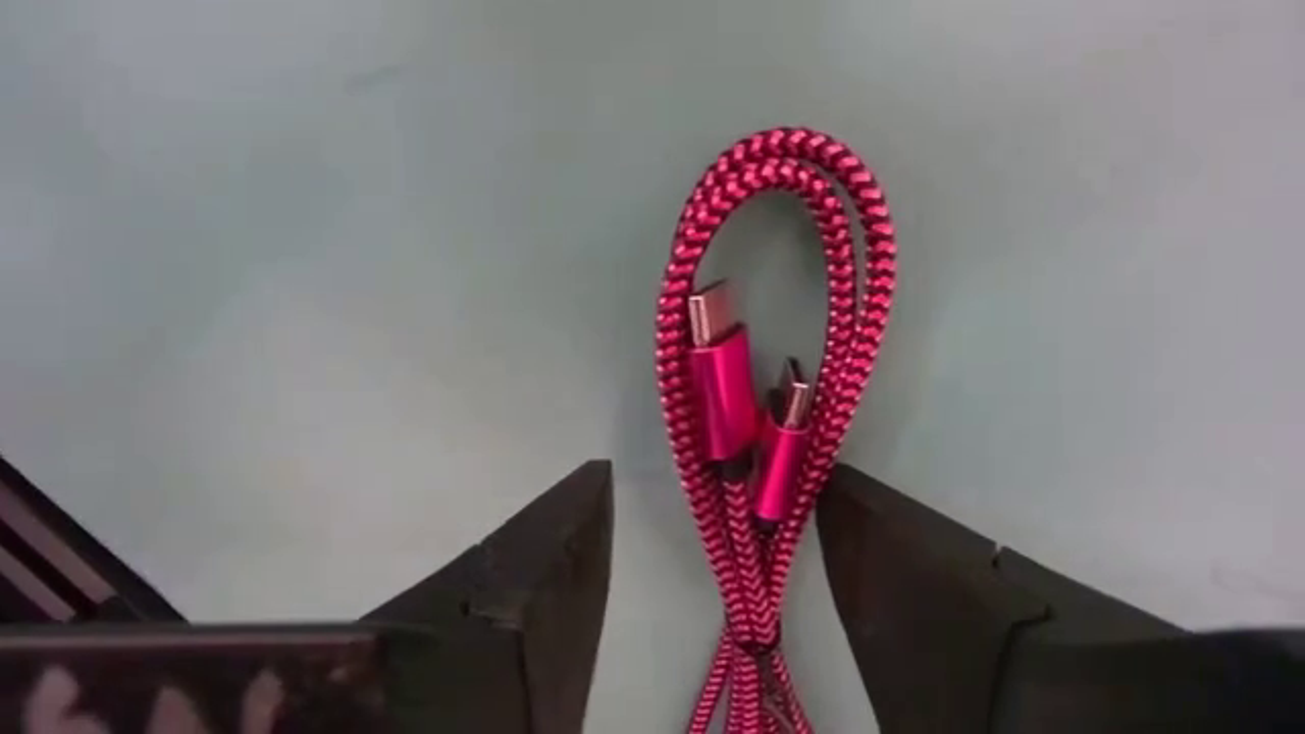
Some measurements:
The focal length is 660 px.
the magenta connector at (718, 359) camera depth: 0.09m
